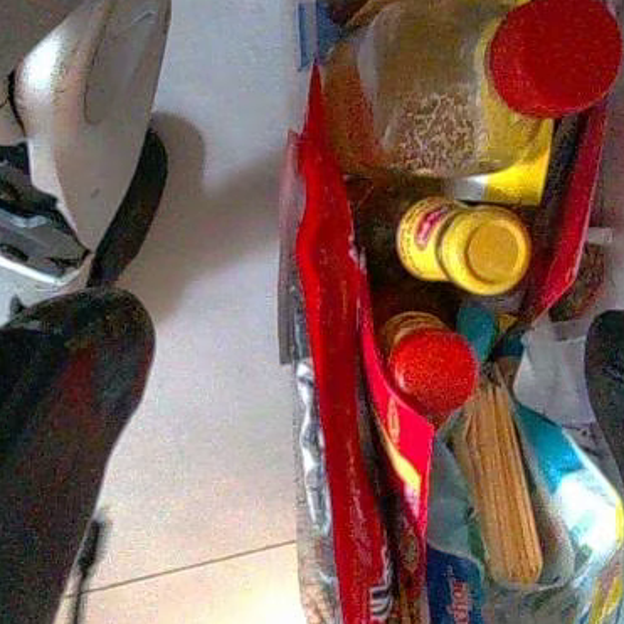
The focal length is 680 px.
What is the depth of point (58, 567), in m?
0.072
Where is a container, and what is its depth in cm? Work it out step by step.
Location: (475, 248)
Opposite edges: (455, 283), (470, 207)
Span in pixels = sqrt((470 - 455)^2 + (283 - 207)^2) = 77 px
Real span ≈ 2.7 cm
Depth = focal length * real span / span in pixels = 680 * 2.7 / 77 = 23.8 cm
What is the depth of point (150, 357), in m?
0.100
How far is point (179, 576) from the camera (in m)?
0.644
